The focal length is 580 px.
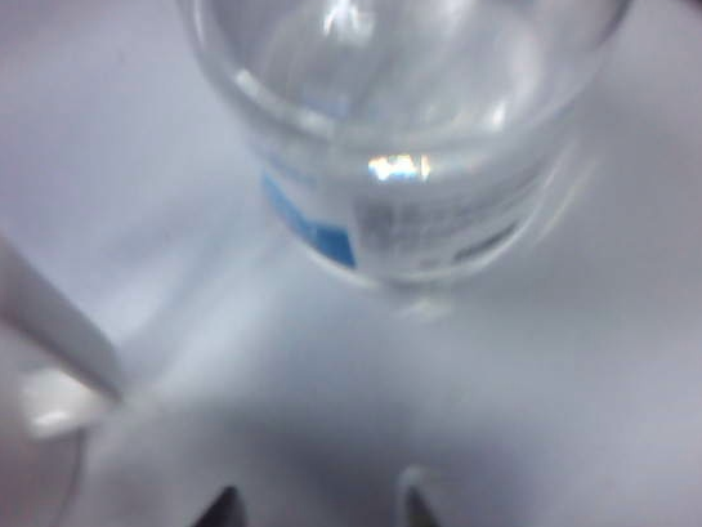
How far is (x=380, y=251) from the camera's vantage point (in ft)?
0.423

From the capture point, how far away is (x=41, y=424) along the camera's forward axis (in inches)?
6.19

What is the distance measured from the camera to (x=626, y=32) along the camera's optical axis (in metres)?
0.176

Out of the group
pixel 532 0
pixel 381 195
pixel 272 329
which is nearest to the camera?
pixel 381 195

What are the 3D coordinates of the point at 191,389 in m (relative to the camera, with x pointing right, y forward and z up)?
(-0.042, 0.156, -0.033)

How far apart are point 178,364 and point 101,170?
65mm

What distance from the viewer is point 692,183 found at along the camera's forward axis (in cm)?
16.0

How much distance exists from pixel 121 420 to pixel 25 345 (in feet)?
0.114

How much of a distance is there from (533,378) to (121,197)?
0.127 meters

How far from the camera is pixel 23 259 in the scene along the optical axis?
0.566 feet

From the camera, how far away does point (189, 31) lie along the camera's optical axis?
192 millimetres

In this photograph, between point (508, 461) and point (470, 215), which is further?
point (508, 461)

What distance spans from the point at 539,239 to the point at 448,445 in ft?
0.198

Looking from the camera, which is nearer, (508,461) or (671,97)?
(508,461)

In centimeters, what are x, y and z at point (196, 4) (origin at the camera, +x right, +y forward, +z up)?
(-5.0, 19.5, 8.4)

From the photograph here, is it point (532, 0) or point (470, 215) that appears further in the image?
point (532, 0)

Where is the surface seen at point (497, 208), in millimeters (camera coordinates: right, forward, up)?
(30, 120, 11)

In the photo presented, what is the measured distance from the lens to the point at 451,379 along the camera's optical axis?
0.494ft

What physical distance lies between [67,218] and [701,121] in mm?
185

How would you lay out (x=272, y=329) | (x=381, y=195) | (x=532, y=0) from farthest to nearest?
(x=532, y=0) → (x=272, y=329) → (x=381, y=195)

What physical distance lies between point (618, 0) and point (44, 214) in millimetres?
185

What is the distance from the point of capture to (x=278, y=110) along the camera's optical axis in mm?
166

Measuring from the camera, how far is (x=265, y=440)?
15.1 cm
